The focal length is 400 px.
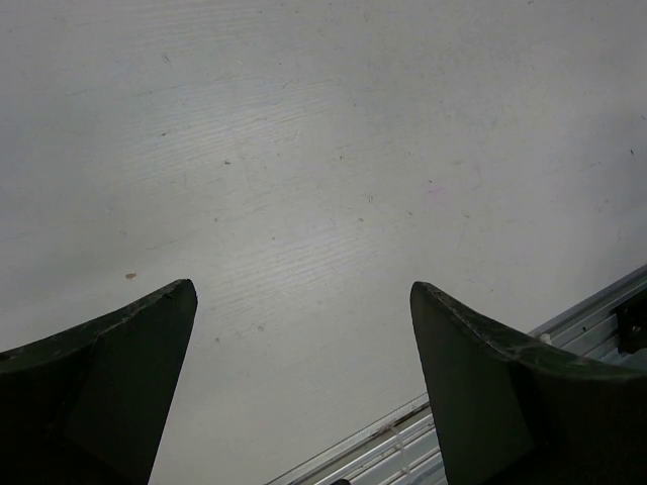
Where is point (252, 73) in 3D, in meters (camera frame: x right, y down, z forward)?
(-0.048, -0.129, 0.295)

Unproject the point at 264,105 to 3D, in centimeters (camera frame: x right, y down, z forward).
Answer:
(-3.9, -10.7, 30.1)

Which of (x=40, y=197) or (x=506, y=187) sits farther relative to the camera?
(x=506, y=187)

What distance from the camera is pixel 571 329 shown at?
476 mm

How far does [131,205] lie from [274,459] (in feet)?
0.78

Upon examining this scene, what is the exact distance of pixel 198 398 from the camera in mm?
307

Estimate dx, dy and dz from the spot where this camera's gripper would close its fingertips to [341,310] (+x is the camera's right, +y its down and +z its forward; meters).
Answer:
(0.027, 0.040, 0.198)

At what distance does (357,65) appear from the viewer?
328 millimetres

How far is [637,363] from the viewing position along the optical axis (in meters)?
0.54

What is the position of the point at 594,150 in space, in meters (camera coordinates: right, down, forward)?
(0.325, -0.112, 0.456)

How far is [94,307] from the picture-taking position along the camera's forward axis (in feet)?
0.89

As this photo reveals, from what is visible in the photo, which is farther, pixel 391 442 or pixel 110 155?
pixel 391 442

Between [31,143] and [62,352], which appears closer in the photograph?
[62,352]

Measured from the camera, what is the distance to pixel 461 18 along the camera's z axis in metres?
0.36

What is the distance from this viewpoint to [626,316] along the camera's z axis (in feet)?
1.65

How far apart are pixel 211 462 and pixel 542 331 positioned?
1.249 ft

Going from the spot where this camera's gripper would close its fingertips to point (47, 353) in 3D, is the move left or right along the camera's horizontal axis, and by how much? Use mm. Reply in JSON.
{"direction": "left", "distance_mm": 49}

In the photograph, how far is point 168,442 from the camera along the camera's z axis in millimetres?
301

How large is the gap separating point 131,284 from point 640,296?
606 mm

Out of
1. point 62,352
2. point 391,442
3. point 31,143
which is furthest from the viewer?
point 391,442

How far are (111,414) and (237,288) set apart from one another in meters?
0.22

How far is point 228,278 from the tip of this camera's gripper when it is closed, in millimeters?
168

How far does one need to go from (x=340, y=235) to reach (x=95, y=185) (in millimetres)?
187

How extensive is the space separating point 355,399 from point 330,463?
63 millimetres

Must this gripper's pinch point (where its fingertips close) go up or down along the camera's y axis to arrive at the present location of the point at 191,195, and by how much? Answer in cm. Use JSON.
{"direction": "up", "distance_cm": 5.4}

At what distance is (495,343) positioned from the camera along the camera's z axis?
0.283ft

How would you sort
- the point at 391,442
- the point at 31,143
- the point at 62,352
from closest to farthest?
the point at 62,352, the point at 31,143, the point at 391,442
